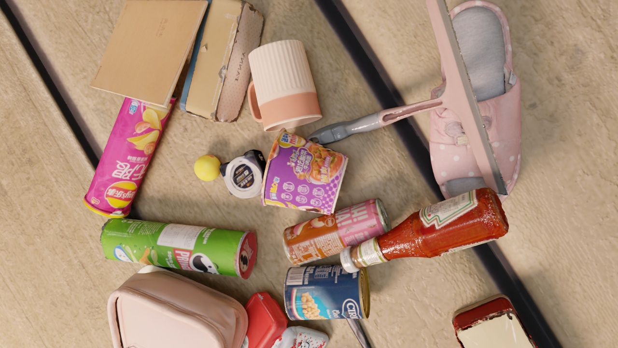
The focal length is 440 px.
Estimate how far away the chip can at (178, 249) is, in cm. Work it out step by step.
Edge pixels: (100, 238), (257, 255)
Real size parallel to the image plane: about 24.3 cm
Apparent size = sqrt((257 - 100)^2 + (255 - 238)^2) = 158 px
Distance = focal length * real size / apparent size = 440 * 24.3 / 158 = 67.7 cm
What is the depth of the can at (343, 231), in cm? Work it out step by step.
Edge pixels: (284, 249), (387, 215)
Real size parallel to the image plane: about 15.2 cm
Apparent size = sqrt((387 - 284)^2 + (249 - 215)^2) = 108 px
Distance = focal length * real size / apparent size = 440 * 15.2 / 108 = 61.9 cm
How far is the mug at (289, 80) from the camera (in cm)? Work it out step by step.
Edge pixels: (269, 43), (290, 128)
Real size parallel to the image plane: about 12.3 cm
Apparent size = sqrt((290 - 269)^2 + (128 - 43)^2) = 88 px
Distance = focal length * real size / apparent size = 440 * 12.3 / 88 = 61.5 cm
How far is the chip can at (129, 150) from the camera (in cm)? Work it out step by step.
Edge pixels: (148, 103), (102, 215)
Real size parallel to the image plane: about 18.7 cm
Apparent size = sqrt((148 - 102)^2 + (215 - 103)^2) = 121 px
Distance = focal length * real size / apparent size = 440 * 18.7 / 121 = 68.0 cm
